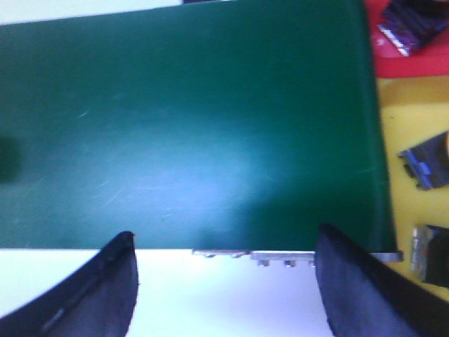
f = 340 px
Question: Is the red plastic tray located at (x=431, y=61) less than 30 cm from the gripper's fingertips? Return a boolean.
Answer: True

